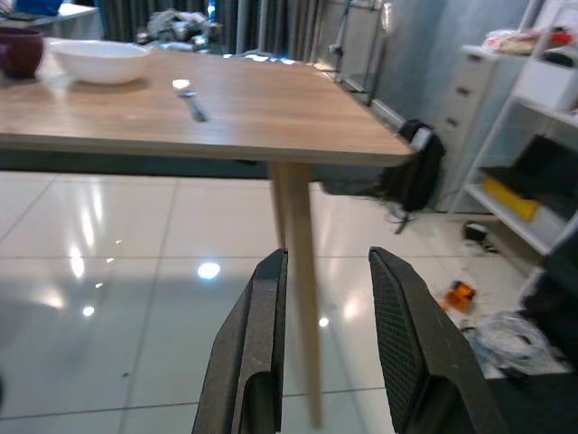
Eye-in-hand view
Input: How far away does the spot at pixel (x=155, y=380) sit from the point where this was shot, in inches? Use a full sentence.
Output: The spot at pixel (x=155, y=380) appears at a camera distance of 34.3 in.
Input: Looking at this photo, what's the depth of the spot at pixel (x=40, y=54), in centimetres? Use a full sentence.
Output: Relative to the camera, the spot at pixel (x=40, y=54) sits at a depth of 55.1 cm.
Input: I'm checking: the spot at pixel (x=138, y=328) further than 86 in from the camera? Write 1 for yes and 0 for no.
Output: 0
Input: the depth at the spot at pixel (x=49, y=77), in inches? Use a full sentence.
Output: Relative to the camera, the spot at pixel (x=49, y=77) sits at a depth of 22.7 in.
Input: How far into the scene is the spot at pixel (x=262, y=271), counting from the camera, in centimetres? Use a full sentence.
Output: From the lens, the spot at pixel (x=262, y=271) is about 9.0 cm away.
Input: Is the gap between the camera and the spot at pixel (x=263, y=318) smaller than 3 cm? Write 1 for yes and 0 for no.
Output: 0
